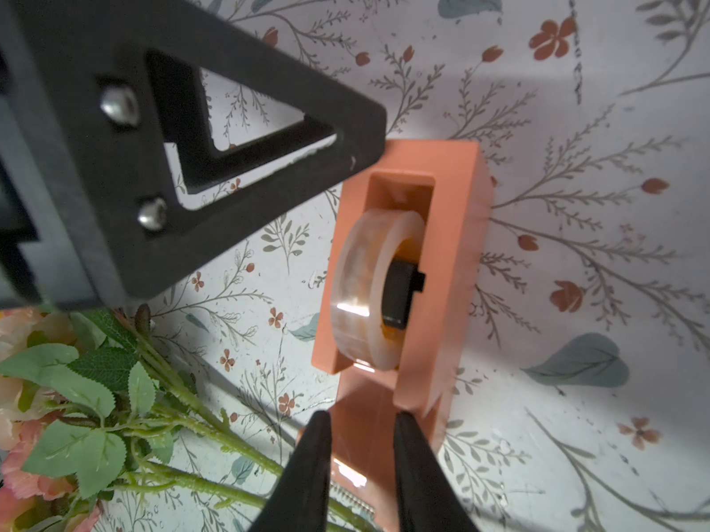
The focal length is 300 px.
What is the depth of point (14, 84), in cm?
4.9
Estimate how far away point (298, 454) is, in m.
0.074
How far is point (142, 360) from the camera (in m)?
0.218
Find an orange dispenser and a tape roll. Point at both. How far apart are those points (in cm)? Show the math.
Orange dispenser: pixel (429, 178), depth ~ 9.1 cm
Tape roll: pixel (387, 233), depth ~ 8.6 cm
Difference across the image ~ 2.1 cm
Depth difference = 9.1 - 8.6 = 0.5 cm
Total distance = sqrt(difference across the image**2 + depth difference**2) = sqrt(2.1**2 + 0.5**2) = 2.2 cm
